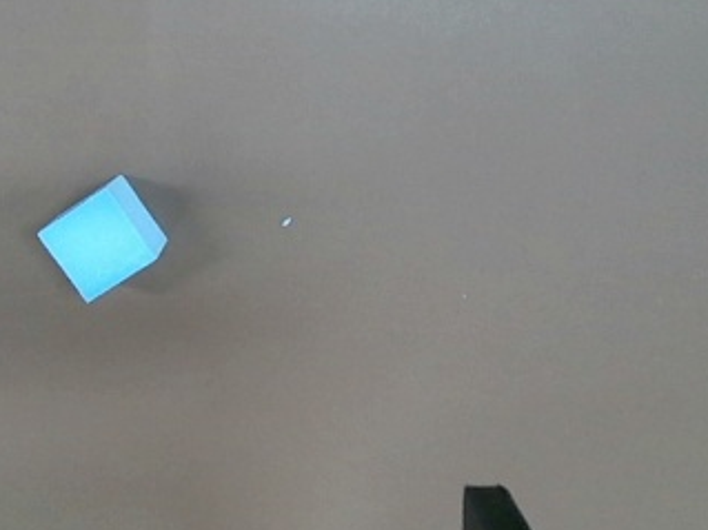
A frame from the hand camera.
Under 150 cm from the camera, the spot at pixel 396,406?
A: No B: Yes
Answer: B
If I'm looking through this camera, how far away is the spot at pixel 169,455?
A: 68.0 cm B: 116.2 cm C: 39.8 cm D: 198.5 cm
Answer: A
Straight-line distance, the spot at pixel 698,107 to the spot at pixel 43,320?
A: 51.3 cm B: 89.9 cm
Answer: A
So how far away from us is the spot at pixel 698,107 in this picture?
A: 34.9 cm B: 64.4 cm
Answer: B
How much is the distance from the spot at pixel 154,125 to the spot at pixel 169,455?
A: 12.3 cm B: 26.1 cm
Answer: B
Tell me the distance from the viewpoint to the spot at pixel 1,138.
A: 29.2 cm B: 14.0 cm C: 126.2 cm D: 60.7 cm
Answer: D
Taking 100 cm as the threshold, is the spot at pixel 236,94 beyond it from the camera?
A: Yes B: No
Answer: B
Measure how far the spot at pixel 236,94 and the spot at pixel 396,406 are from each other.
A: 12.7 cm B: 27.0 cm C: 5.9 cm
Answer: B
